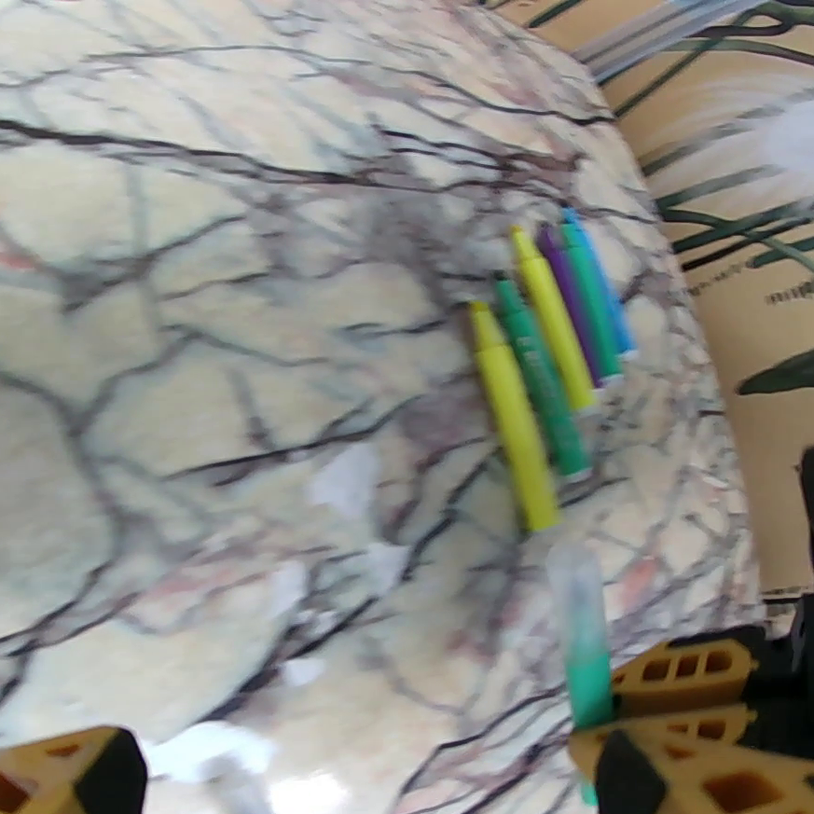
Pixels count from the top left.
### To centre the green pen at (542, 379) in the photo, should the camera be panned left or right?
Right.

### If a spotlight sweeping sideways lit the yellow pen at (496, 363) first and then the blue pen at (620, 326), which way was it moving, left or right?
Right.

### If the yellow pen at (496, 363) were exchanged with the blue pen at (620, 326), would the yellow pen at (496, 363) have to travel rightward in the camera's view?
Yes.

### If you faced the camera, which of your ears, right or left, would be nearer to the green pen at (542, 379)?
Left.

